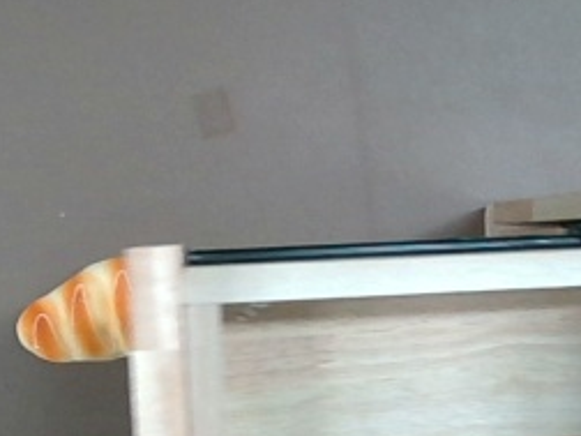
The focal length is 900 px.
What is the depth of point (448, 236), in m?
0.61
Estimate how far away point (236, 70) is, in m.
0.58
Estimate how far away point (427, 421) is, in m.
0.39
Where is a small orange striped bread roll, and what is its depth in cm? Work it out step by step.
Location: (74, 324)
Edges: (71, 278), (77, 361)
Size in pixels = sqrt((77 - 71)**2 + (361 - 278)**2) = 83 px
Actual size ~ 5.2 cm
Depth = focal length * actual size / size in pixels = 900 * 5.2 / 83 = 56.4 cm
